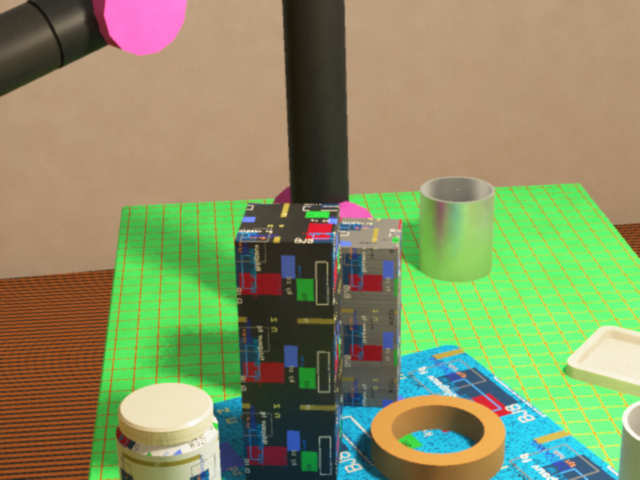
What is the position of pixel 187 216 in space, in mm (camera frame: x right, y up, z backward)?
(-159, 28, -1571)

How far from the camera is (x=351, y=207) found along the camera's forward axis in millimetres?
1242

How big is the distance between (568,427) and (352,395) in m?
0.19

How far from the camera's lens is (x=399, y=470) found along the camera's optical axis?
1030 millimetres

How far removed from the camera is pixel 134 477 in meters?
0.94

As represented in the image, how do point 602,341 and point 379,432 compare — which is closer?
point 379,432

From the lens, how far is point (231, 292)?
1372 mm

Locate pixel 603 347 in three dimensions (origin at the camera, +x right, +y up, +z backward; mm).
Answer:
(269, -102, -1237)

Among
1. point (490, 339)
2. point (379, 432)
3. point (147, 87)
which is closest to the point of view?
point (379, 432)

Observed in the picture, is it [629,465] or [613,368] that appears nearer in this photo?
[629,465]

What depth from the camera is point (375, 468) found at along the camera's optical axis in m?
1.06

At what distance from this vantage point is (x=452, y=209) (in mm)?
1353

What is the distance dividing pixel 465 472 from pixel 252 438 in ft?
0.55

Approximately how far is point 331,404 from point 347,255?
0.14 m

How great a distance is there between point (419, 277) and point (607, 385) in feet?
0.94

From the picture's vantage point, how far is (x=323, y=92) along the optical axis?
1197mm

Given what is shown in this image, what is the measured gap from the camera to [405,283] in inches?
54.51
